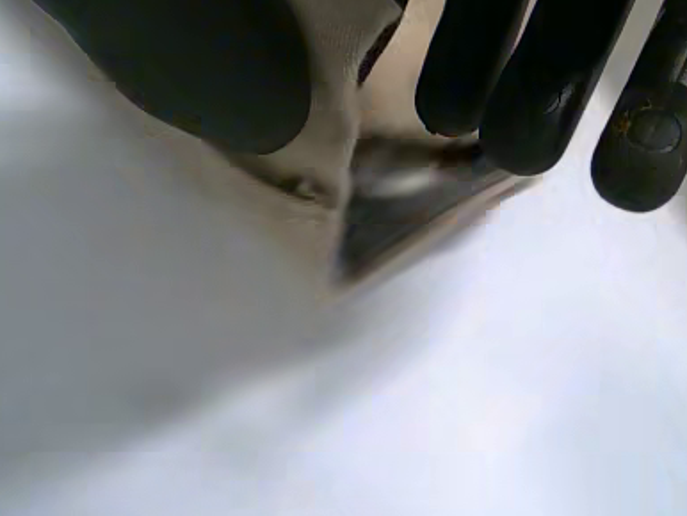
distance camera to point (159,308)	182 millimetres
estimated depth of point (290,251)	227 millimetres
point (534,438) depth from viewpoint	285 millimetres
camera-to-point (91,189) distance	185 millimetres
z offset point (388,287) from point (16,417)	112 millimetres
